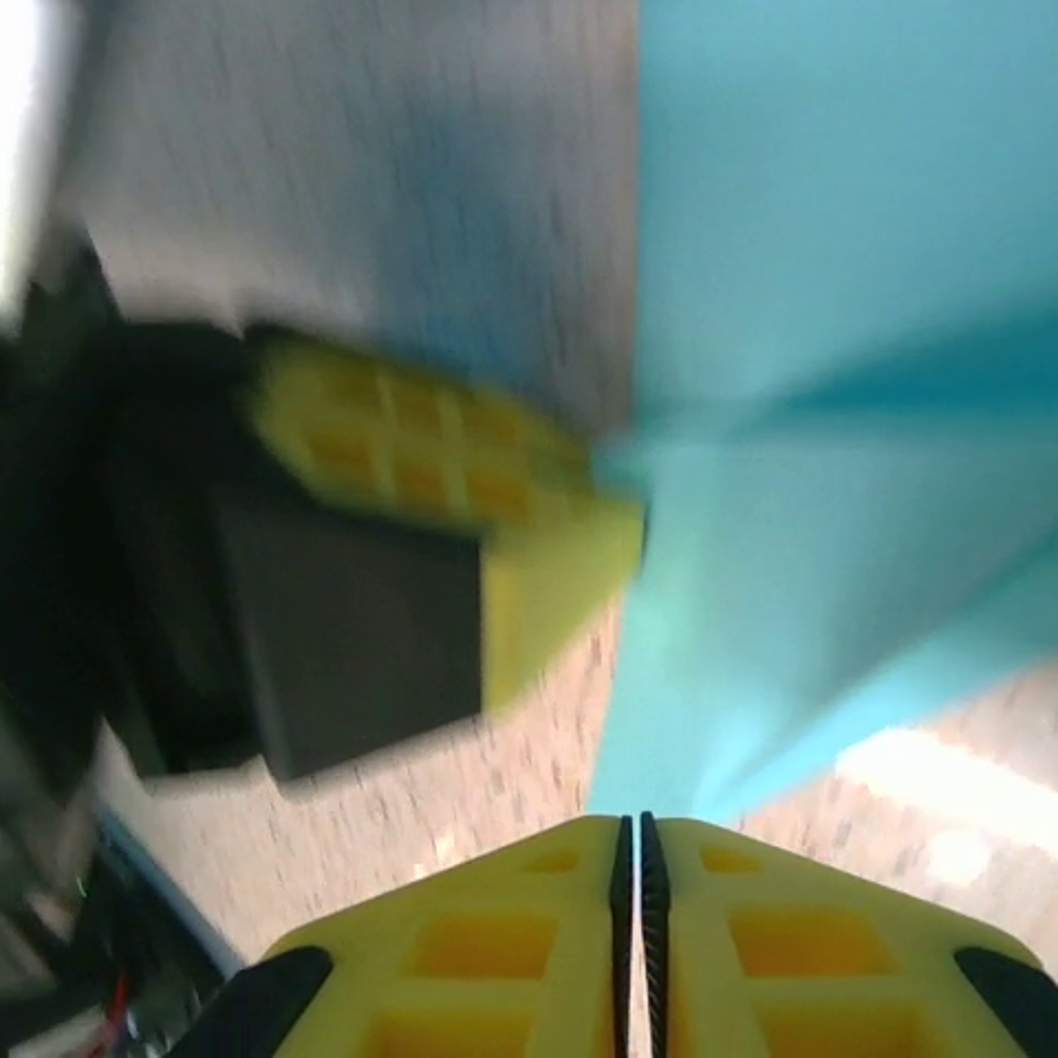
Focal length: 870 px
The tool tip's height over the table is 51 mm.
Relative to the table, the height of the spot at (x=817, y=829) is 0 mm.
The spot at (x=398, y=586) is 52 mm above the table.
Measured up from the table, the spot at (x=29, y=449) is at 87 mm.
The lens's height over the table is 115 mm.
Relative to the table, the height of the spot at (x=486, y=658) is 39 mm.
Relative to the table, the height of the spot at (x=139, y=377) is 70 mm.
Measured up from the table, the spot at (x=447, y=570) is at 47 mm.
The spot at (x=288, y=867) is 0 mm above the table.
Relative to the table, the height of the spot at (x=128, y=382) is 71 mm.
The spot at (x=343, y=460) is 50 mm above the table.
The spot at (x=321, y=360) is 43 mm above the table.
